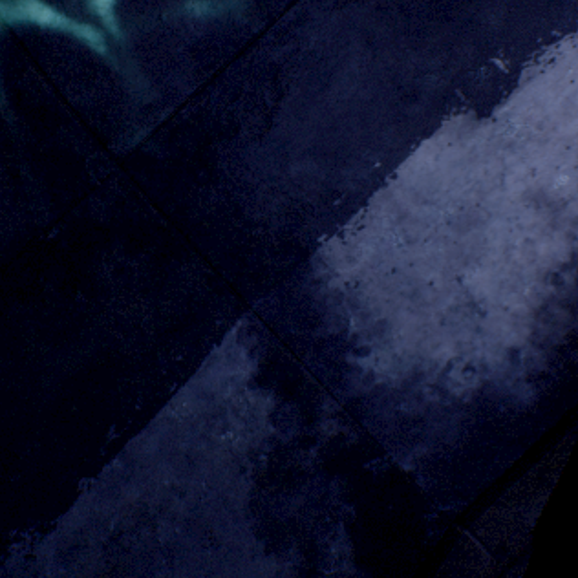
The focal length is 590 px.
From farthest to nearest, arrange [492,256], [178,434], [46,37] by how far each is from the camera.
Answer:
1. [492,256]
2. [178,434]
3. [46,37]

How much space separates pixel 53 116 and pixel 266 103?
983mm

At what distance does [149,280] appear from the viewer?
2.76 meters

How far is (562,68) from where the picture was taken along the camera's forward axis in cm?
290

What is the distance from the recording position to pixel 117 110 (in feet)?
8.20

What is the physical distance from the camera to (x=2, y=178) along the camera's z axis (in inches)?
92.7

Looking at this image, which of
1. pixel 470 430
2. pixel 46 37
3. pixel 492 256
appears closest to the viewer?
pixel 46 37

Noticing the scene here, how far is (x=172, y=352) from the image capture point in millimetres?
2841

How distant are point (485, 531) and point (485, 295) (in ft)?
3.87

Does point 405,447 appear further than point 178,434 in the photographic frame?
Yes

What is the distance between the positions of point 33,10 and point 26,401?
1.68 meters

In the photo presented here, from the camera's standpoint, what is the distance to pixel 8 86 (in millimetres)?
2222

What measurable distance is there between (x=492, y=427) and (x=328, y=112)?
1845 mm

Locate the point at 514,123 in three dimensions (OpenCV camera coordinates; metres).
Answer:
(1.13, -0.85, 2.97)

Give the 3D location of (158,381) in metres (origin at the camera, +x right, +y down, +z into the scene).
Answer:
(-0.62, 0.41, 2.83)

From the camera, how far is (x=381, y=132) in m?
2.87

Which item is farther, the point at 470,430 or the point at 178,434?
the point at 470,430

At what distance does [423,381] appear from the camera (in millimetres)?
3231

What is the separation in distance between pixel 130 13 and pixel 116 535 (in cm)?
232

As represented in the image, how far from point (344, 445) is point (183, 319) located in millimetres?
1055

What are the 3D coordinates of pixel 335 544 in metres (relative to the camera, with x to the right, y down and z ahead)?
(0.21, 1.21, 3.21)

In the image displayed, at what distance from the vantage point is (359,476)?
127 inches

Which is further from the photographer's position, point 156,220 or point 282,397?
point 282,397
